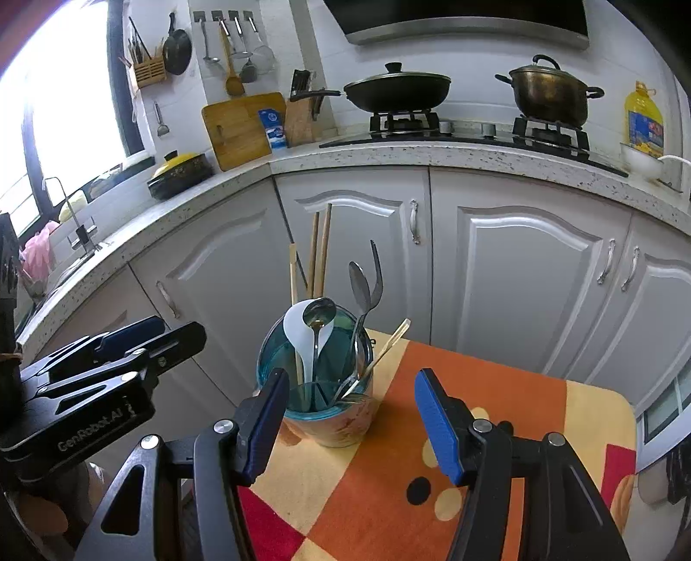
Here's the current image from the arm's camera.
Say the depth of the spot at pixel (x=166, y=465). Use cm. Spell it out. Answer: Six centimetres
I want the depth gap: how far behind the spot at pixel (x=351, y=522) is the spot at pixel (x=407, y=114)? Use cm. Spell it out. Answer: Forty-one centimetres
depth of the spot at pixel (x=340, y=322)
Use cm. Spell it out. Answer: Twenty-nine centimetres
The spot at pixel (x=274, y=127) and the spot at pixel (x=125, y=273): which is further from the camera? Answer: The spot at pixel (x=274, y=127)
